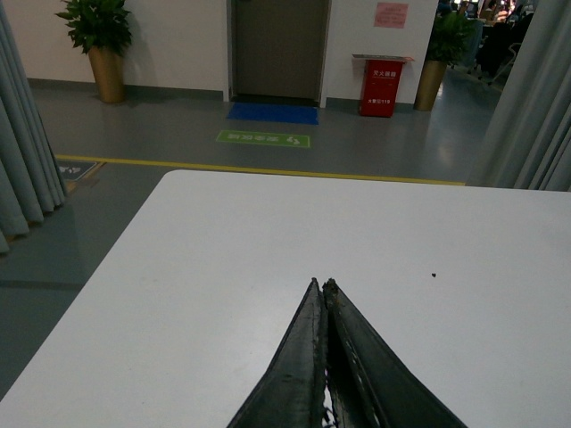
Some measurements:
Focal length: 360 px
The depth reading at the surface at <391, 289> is 440 mm.
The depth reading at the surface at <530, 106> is 1190 mm.
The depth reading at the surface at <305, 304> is 87 mm.
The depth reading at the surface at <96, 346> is 347 mm.
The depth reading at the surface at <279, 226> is 556 mm.
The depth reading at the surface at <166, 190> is 642 mm.
